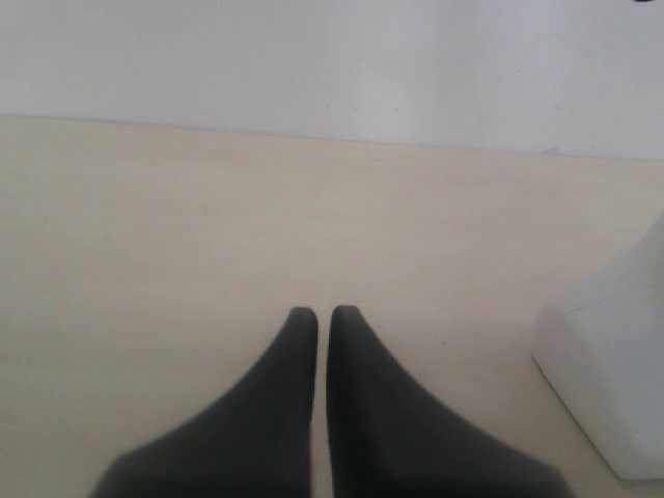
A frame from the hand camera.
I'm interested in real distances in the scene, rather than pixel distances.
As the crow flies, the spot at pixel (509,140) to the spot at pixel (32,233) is 0.57 m.
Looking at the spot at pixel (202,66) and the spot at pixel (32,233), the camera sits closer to the spot at pixel (32,233).
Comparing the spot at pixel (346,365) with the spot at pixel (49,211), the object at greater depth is the spot at pixel (49,211).
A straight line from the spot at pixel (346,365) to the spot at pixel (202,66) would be 0.59 m long.
